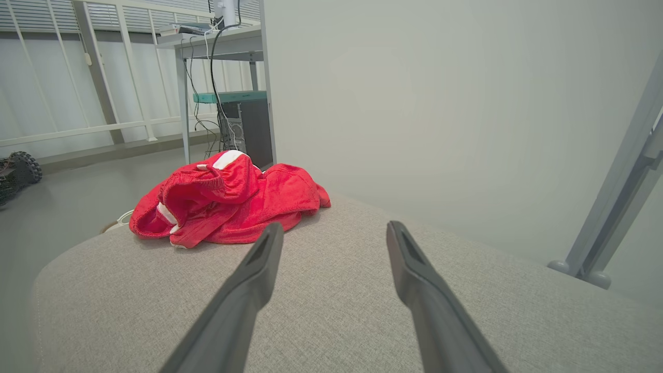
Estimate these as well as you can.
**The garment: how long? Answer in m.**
0.262 m end to end.

